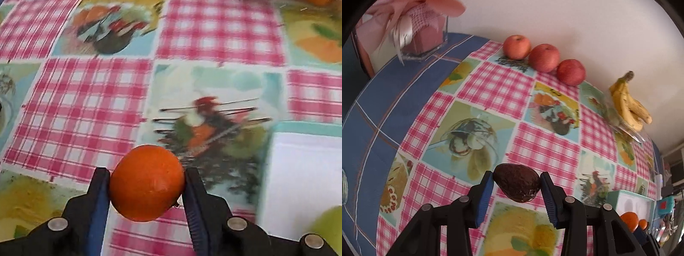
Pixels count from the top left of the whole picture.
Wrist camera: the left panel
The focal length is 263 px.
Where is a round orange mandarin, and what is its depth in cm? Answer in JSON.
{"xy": [147, 189], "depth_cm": 10.4}
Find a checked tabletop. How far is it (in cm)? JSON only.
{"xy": [102, 88], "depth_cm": 24.1}
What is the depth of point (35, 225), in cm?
18.4
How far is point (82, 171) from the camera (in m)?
0.203
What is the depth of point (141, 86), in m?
0.233
